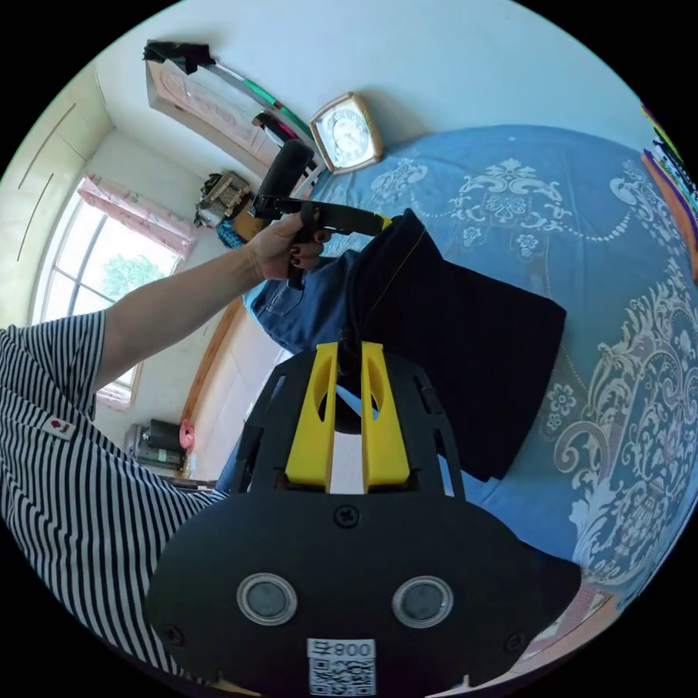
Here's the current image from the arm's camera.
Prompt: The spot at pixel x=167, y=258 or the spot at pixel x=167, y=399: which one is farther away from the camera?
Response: the spot at pixel x=167, y=399

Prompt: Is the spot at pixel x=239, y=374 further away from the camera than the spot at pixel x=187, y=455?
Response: nope

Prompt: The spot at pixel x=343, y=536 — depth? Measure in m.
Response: around 0.04 metres

